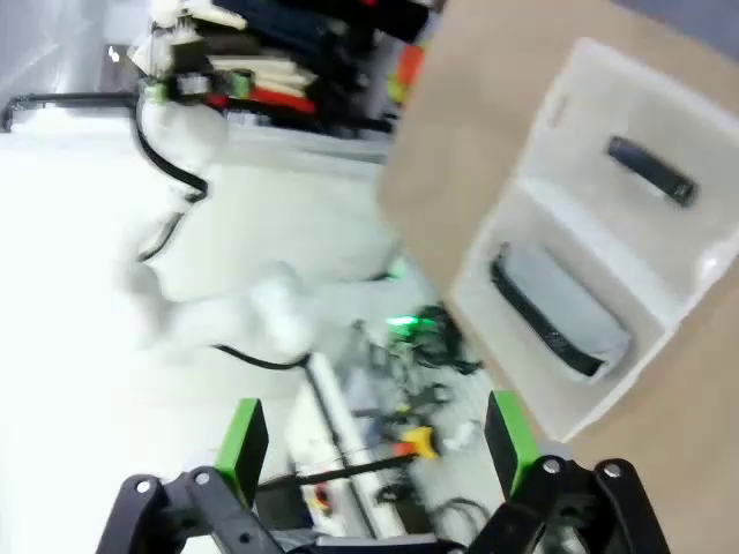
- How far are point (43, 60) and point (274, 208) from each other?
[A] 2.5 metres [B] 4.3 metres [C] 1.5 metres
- A
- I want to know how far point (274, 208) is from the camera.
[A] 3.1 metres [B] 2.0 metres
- B
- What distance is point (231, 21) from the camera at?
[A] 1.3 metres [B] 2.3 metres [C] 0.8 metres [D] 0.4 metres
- A
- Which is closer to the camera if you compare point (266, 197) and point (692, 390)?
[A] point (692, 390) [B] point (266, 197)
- A
